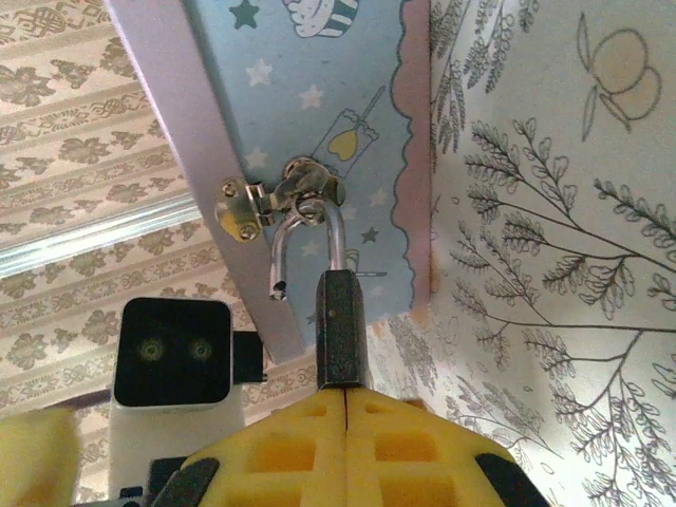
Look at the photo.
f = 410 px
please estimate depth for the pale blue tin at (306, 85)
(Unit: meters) 0.110 meters
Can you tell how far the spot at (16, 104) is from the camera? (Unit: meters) 0.506 meters
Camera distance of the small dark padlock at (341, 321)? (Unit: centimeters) 10.0 centimeters
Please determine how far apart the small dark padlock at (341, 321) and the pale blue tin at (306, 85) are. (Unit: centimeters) 6.3 centimeters
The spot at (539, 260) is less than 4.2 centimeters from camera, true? No
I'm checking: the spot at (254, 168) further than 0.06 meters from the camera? Yes
